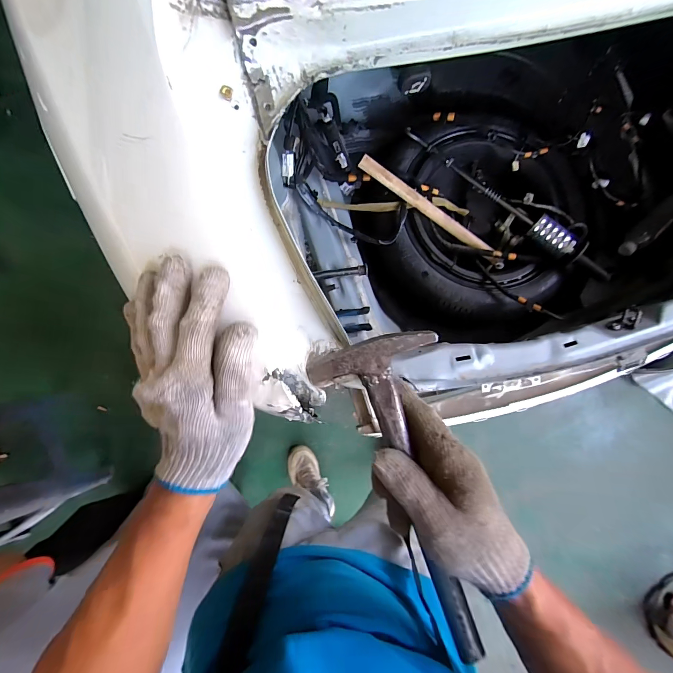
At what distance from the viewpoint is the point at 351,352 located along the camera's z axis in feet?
0.809

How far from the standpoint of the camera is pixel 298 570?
420 mm

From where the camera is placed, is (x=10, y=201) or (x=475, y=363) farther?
(x=10, y=201)

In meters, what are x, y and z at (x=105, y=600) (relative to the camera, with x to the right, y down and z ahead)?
(-0.160, 0.183, 0.234)

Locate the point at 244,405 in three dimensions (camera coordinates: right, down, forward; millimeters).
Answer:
(-69, 52, 254)

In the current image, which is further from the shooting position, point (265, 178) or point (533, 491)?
point (533, 491)

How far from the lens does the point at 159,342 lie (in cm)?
25.2

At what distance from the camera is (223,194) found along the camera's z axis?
0.286m

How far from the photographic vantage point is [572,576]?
133.8 cm

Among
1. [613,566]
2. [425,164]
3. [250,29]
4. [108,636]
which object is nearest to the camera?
[108,636]

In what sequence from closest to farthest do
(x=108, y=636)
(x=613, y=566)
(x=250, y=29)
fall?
(x=108, y=636), (x=250, y=29), (x=613, y=566)

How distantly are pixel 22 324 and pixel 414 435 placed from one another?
1627mm

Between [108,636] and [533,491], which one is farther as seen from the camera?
[533,491]

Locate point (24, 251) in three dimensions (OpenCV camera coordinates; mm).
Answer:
(-1194, -325, 1289)

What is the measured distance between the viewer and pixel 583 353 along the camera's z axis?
0.606m

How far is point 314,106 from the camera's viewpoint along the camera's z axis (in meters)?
0.760

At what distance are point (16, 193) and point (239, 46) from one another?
1.595 metres

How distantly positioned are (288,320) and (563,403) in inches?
56.25

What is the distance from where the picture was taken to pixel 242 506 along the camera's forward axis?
0.931 meters

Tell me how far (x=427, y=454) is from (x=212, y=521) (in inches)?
27.58

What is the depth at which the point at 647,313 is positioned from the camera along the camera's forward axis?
66.5 cm

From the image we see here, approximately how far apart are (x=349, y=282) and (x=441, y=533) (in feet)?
2.154

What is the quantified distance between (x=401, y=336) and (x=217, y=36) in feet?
0.899
